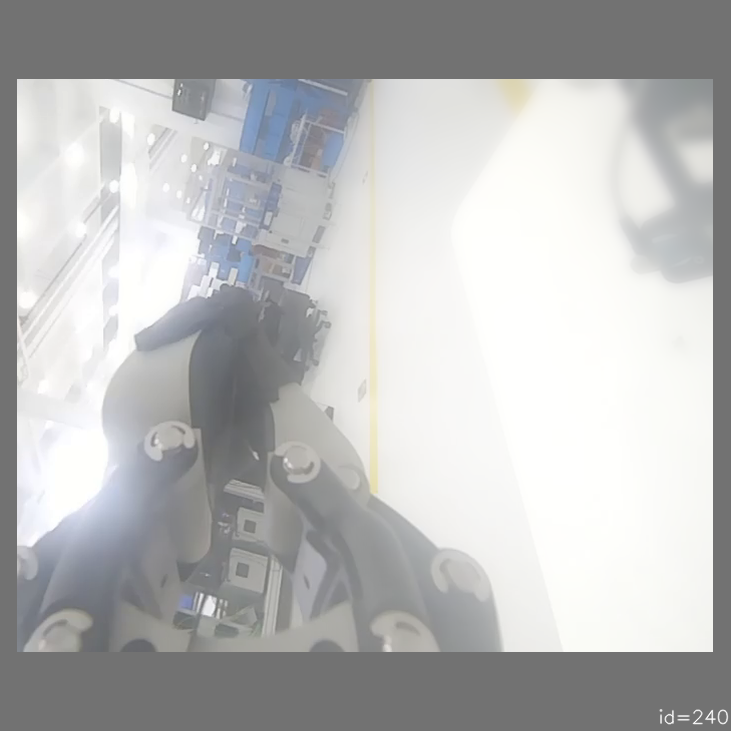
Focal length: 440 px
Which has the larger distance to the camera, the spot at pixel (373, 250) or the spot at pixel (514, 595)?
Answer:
It would be the spot at pixel (373, 250).
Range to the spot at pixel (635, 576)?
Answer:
It's about 0.39 meters away.
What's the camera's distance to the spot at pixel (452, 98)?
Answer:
3.19 meters or so.
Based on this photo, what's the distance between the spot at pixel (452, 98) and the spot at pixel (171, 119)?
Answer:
Straight line: 5.64 meters.
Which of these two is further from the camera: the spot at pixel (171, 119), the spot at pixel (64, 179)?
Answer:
The spot at pixel (64, 179) is more distant.
